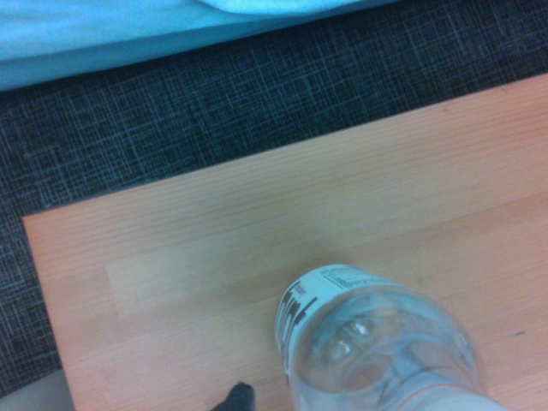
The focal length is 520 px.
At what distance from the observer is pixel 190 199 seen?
11.79 inches

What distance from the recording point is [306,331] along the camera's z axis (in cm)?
19.2

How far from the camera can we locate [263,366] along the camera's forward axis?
0.975 feet

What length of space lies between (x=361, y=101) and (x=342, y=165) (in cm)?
51.2

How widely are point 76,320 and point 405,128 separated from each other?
21.9 cm

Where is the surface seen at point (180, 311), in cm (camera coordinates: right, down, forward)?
(-5.4, 6.3, 29.6)

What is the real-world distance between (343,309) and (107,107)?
0.660m

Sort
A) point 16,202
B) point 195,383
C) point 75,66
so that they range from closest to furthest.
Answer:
point 195,383
point 75,66
point 16,202

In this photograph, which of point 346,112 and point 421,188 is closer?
point 421,188

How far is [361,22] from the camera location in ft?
2.601

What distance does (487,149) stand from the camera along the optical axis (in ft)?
1.026

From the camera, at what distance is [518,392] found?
305 millimetres

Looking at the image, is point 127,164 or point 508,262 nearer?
point 508,262

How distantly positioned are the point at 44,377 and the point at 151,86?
42.0 cm

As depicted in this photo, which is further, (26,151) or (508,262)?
(26,151)

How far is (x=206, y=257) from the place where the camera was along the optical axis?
299 millimetres

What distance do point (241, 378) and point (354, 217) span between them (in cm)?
11.2

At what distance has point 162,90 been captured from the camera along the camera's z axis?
0.771 m

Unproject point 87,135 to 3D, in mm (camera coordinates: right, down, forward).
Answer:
(-272, -94, 759)

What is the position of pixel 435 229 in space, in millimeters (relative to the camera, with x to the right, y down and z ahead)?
(95, 17, 308)

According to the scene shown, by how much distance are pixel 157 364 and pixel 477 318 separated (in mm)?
186

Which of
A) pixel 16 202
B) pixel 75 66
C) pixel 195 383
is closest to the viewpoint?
pixel 195 383

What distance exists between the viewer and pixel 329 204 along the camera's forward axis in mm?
305
